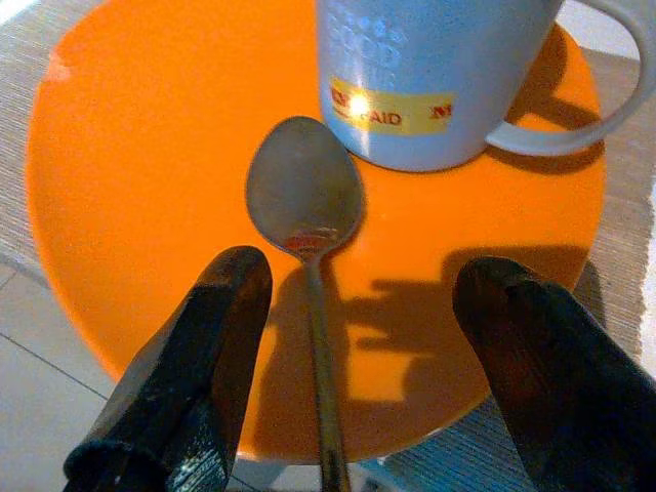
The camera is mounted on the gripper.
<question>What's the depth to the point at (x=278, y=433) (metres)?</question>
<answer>0.110 metres.</answer>
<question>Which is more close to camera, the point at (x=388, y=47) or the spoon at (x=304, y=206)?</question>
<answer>The point at (x=388, y=47).</answer>
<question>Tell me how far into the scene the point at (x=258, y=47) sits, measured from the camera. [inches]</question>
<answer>7.6 inches.</answer>
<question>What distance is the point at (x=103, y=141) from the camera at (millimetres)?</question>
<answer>165 millimetres.</answer>
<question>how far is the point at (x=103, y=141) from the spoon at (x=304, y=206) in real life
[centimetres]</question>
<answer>9.1 centimetres.</answer>
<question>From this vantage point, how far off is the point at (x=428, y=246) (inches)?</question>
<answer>5.6 inches.</answer>
